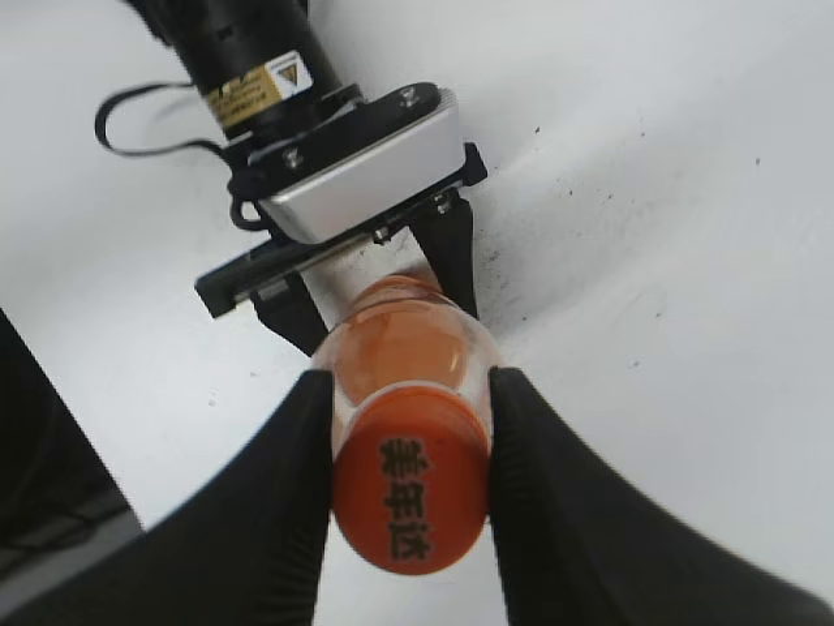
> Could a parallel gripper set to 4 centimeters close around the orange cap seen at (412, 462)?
Yes.
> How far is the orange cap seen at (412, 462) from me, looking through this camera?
Maybe 0.103 meters.
